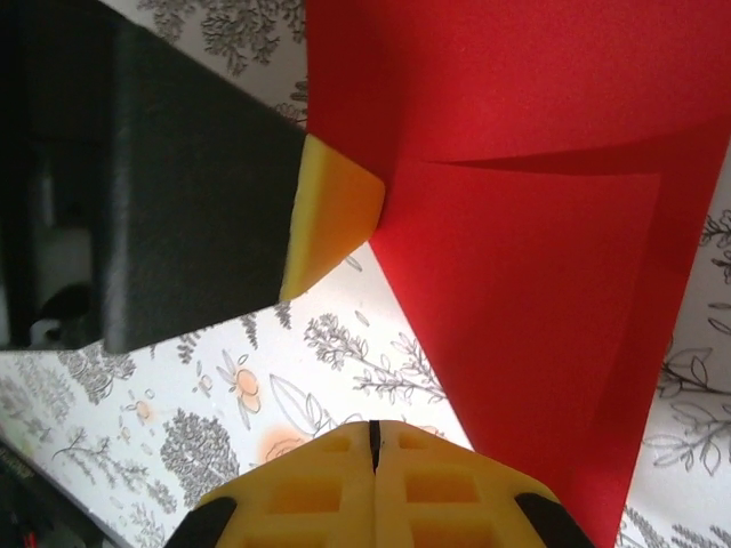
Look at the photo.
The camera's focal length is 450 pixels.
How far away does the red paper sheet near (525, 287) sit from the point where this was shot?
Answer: 107 mm.
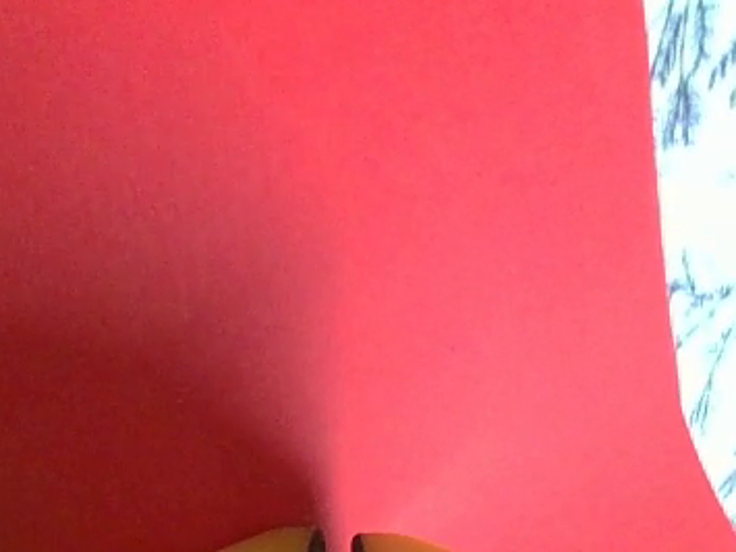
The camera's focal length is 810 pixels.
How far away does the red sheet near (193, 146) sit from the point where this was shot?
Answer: 71 mm.
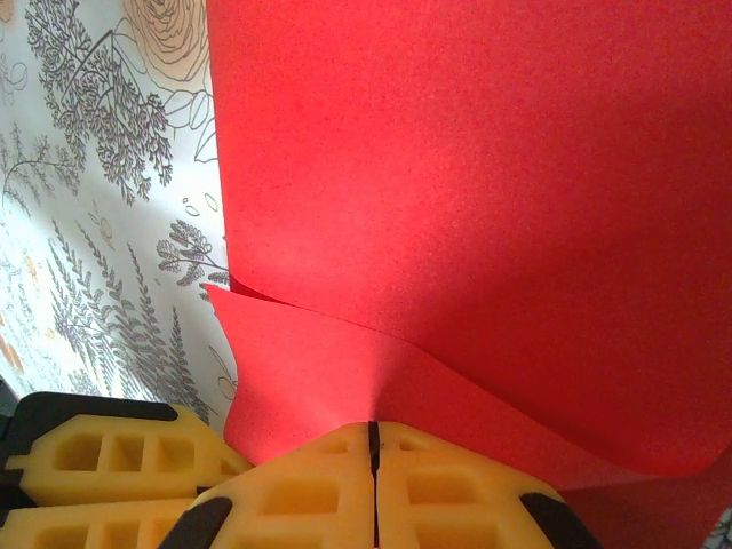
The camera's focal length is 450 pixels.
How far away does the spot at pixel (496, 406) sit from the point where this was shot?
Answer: 72 mm.
